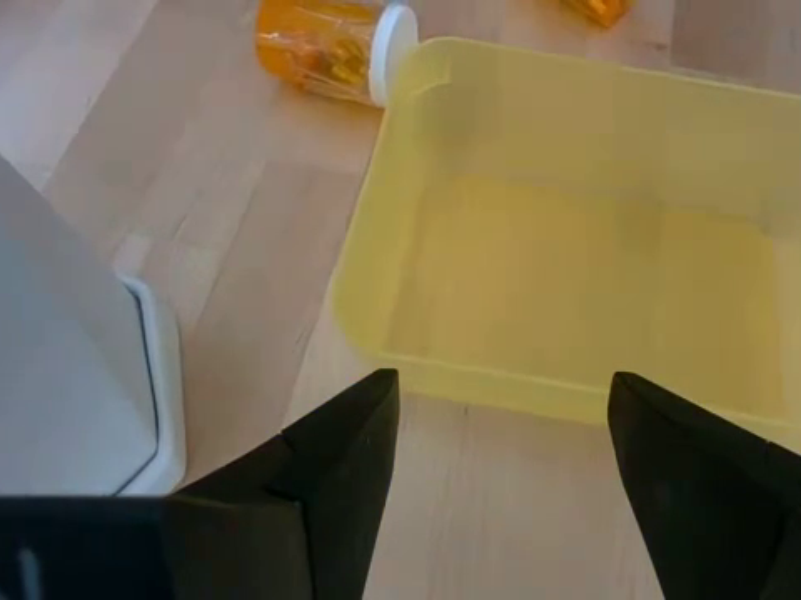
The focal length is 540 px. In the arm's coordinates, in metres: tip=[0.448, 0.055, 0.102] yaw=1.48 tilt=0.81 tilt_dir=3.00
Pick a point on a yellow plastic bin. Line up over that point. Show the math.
Yellow plastic bin: at (624, 219)
Where the gripper would land: (471, 481)
Error right in the image ≈ 0.073 m
Error up in the image ≈ 0.118 m
Image right, in the arm's axes = (cos(yaw), sin(yaw)) = (cos(1.48), sin(1.48)) = (0.091, 0.996)
Image up, in the arm's axes = (-sin(yaw), cos(yaw)) = (-0.996, 0.091)
Move = error right × image right + error up × image up = 0.073 × (0.091, 0.996) + 0.118 × (-0.996, 0.091) = (-0.111, 0.083) m
Goal = tip + move = (0.448, 0.055) + (-0.111, 0.083) = (0.337, 0.138) m
Distance to move = √((-0.111)² + 0.083²) = 0.139 m
Already lined up (within 0.02 m)? 0.139 ≥ 0.02, so no
